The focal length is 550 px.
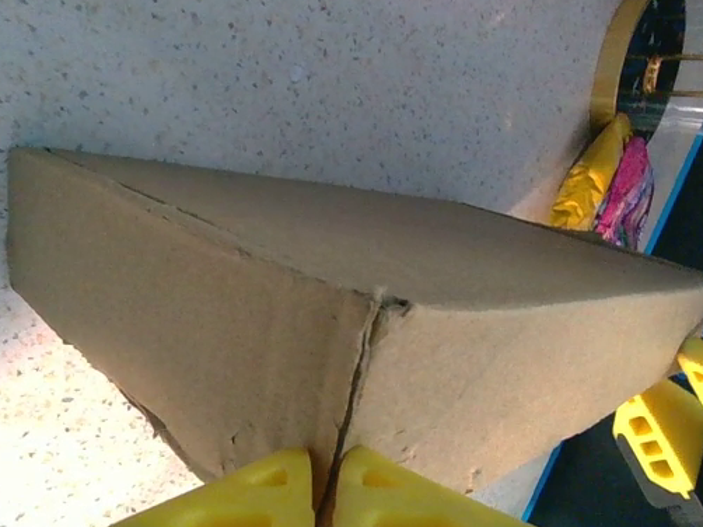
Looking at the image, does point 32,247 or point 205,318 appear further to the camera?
point 32,247

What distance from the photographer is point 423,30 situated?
308 mm

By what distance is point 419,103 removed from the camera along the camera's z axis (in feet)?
1.06

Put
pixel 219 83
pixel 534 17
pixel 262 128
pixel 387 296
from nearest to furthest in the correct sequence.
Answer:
pixel 387 296
pixel 219 83
pixel 262 128
pixel 534 17

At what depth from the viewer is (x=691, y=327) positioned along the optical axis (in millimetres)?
260

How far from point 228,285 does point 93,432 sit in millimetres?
168

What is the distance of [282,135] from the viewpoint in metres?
0.26

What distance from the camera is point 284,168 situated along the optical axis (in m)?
0.26

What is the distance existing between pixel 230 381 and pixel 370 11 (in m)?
0.23

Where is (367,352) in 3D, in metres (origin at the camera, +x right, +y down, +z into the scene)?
(0.002, 0.013, 0.082)

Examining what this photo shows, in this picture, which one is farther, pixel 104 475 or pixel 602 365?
pixel 104 475

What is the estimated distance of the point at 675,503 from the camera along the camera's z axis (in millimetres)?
273

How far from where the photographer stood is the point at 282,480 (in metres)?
0.08

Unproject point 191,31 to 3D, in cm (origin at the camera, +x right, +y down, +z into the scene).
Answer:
(-6.2, -9.0, 21.0)

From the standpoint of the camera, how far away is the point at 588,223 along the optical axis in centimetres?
47.8

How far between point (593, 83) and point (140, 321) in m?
0.47

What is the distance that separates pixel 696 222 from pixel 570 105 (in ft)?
1.51

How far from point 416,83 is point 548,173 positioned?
0.675 feet

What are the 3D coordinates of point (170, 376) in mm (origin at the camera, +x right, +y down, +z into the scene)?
(-41, 25, 120)

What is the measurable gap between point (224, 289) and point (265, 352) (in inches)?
0.60

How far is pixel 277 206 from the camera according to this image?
0.16 meters

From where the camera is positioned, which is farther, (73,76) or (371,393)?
(73,76)

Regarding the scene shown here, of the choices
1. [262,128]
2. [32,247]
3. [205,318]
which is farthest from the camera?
[262,128]
